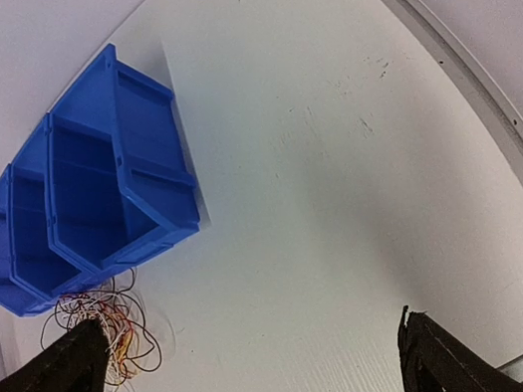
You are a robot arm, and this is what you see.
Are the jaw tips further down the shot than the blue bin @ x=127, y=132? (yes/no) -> Yes.
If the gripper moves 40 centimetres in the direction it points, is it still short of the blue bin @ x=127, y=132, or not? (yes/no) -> No.
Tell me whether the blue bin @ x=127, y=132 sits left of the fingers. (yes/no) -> Yes.
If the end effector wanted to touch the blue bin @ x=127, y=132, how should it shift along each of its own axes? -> 12.7 centimetres to the left / 2.7 centimetres down / 25.7 centimetres forward.
